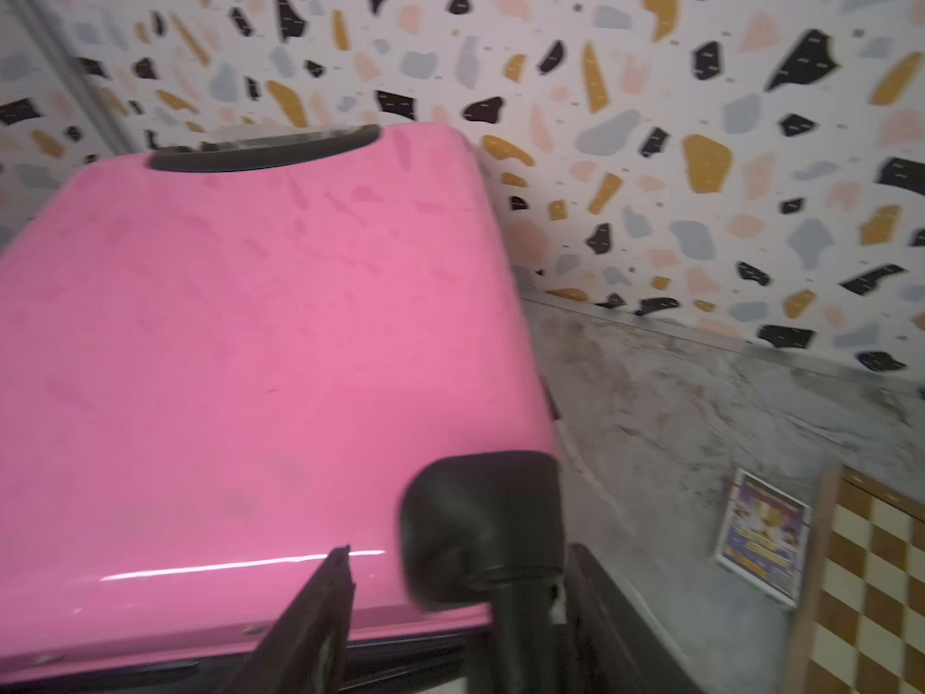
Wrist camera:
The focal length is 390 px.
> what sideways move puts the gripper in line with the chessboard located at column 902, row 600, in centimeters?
Roughly 33.5 cm to the right for the chessboard located at column 902, row 600.
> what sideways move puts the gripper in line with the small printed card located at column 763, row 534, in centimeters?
Roughly 26.2 cm to the right for the small printed card located at column 763, row 534.
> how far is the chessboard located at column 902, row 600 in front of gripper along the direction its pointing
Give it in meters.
Around 0.123 m forward.
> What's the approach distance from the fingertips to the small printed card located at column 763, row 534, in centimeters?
The small printed card located at column 763, row 534: 17.1 cm.
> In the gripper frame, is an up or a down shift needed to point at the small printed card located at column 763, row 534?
In the gripper's frame, pointing straight at the small printed card located at column 763, row 534 requires the gripper to move down.
